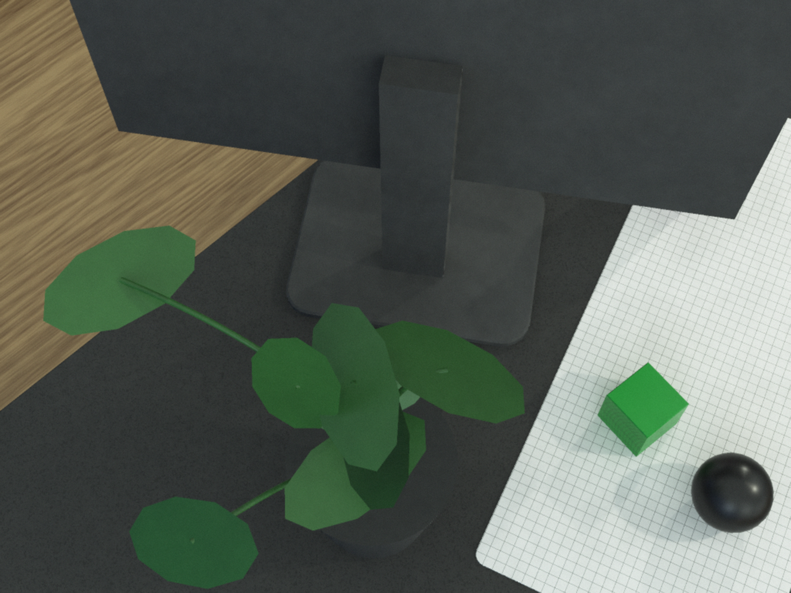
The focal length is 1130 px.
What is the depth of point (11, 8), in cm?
200.9
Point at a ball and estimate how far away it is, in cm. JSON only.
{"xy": [732, 493], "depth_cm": 87.1}
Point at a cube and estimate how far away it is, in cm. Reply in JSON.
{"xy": [642, 408], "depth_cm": 91.7}
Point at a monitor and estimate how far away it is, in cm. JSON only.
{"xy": [456, 115], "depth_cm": 80.7}
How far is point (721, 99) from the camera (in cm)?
77.2
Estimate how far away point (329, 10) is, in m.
0.76
